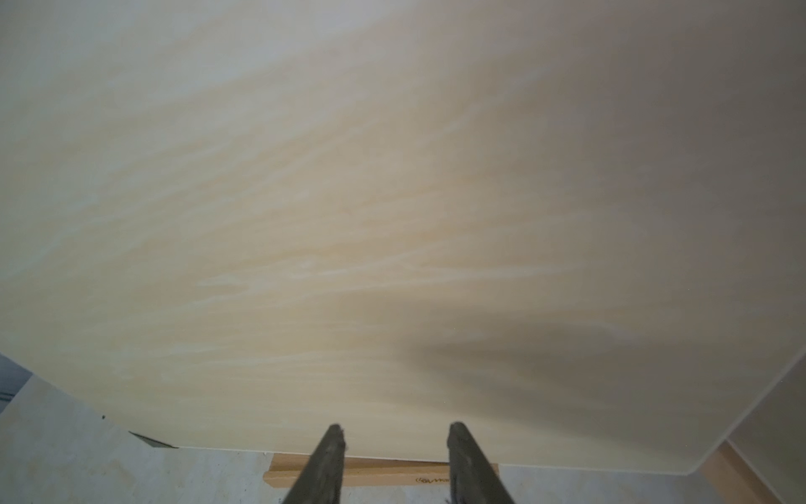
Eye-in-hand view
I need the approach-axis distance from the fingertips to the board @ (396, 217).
1.6 centimeters
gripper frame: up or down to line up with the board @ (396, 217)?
up
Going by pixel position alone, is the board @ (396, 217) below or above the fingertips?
above
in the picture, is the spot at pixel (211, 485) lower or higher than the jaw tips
lower
